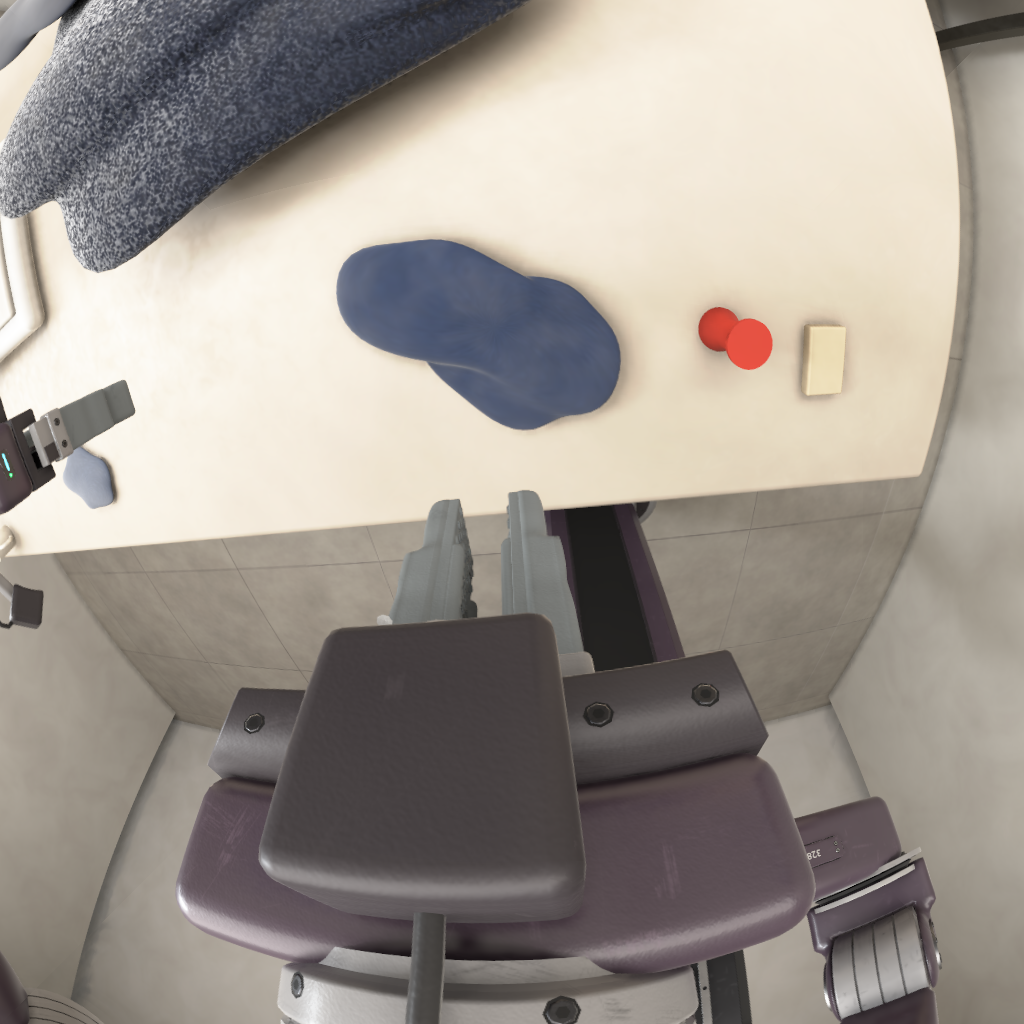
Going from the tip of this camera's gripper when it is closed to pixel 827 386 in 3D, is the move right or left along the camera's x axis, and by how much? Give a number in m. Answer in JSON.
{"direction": "right", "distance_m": 0.404}

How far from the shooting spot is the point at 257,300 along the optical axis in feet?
1.409

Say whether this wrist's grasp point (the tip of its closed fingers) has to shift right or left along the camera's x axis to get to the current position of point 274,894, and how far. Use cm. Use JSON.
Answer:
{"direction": "left", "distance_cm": 2.4}

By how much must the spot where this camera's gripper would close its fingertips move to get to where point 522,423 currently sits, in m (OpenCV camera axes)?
(0.020, -0.107, 0.348)

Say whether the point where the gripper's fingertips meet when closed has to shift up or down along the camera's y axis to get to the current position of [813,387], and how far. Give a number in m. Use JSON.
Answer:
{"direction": "up", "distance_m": 0.160}

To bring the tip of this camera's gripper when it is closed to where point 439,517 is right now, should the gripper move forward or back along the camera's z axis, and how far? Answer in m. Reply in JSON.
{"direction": "back", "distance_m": 0.018}

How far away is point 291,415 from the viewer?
0.512 metres

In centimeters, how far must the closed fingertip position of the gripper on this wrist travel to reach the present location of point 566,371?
33.9

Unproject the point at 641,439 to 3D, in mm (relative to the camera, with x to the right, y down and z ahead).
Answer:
(157, -88, 522)

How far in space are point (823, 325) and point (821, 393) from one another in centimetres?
8.7

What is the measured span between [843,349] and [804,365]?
6.0cm

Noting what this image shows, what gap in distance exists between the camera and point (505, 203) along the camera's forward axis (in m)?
0.380

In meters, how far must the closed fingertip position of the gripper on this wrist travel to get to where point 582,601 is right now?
0.727

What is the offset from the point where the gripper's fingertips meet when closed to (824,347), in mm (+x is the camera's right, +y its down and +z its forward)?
(385, -205, 265)

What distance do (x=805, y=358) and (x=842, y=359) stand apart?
5.5 cm

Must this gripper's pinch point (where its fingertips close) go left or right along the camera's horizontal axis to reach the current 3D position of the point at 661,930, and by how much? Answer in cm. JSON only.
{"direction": "right", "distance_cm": 2.5}

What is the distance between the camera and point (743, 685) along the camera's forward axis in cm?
6.3

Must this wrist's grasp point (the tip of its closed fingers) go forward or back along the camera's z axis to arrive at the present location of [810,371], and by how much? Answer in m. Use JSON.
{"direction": "forward", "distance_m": 0.284}

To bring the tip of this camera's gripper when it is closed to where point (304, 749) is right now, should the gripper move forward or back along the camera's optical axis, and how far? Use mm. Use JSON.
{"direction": "back", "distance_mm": 118}

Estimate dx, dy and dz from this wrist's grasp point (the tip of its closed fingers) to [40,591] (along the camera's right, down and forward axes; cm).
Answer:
(-29.3, 4.5, 0.9)
